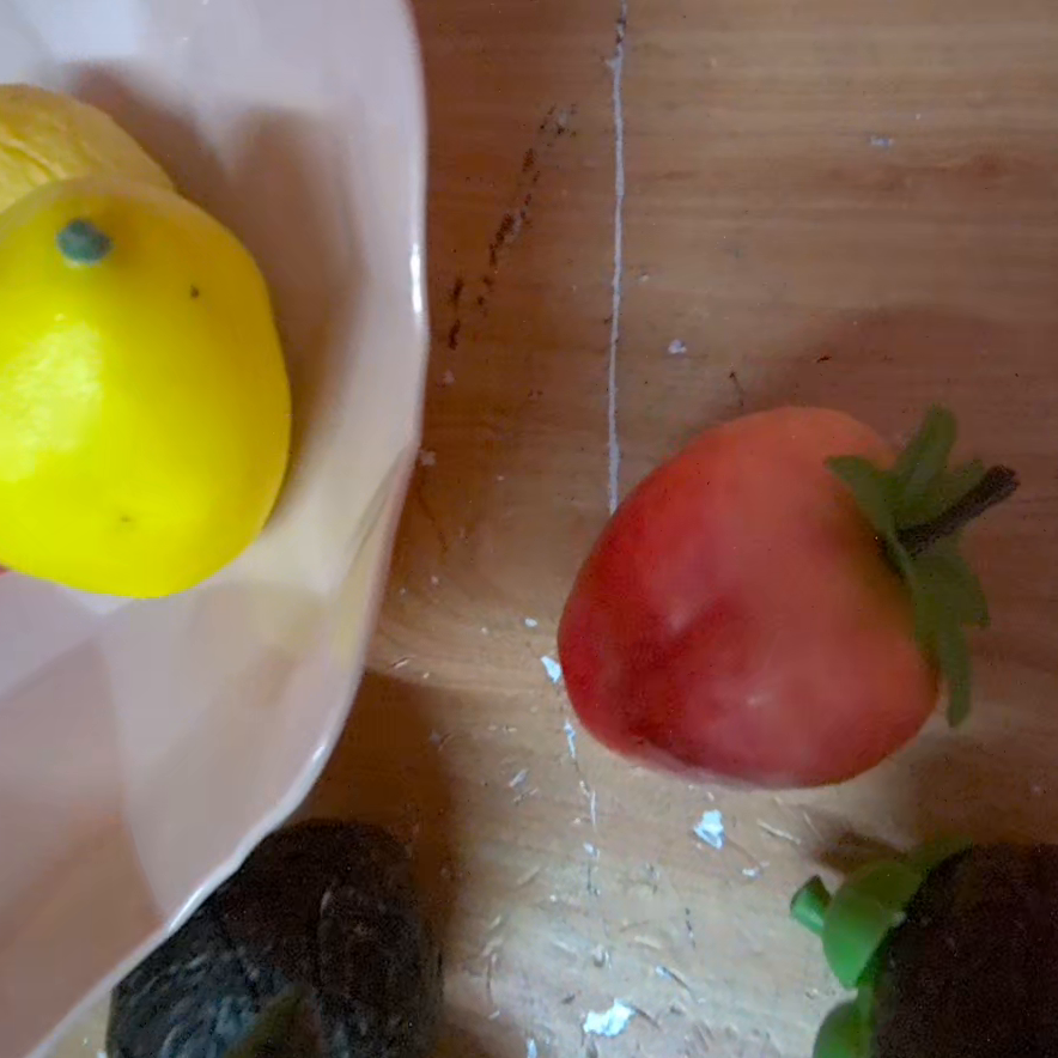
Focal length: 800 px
To be at the pale pink fruit bowl near (2, 814), must the strawberry near (751, 599) go farther from the camera or closer to it?
A: farther B: closer
Answer: A
Is the width of the strawberry near (751, 599) small enough for fingers that open to 3.3 inches?
A: No B: Yes
Answer: B
In which direction, left or right, would the pale pink fruit bowl near (2, 814) need to slide to be horizontally centred in this wrist-camera image?
A: right B: left
Answer: A
To put the strawberry near (751, 599) at the pale pink fruit bowl near (2, 814), which way in the frame must it move? Choose up or down.
A: up B: down
Answer: B
The strawberry near (751, 599) doesn't move. Which way, right or left, does the pale pink fruit bowl near (2, 814) need to travel in the image to reach it?
A: right B: left
Answer: A
